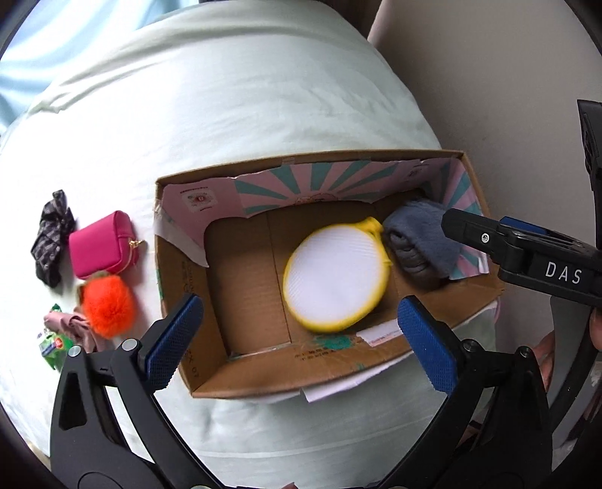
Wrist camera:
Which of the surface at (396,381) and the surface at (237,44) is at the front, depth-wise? the surface at (396,381)
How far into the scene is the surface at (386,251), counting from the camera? approx. 25.3 centimetres
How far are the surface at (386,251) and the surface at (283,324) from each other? approx. 14.1 centimetres
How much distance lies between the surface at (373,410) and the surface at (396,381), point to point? approx. 4.7 centimetres
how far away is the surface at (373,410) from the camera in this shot approx. 21.1 centimetres
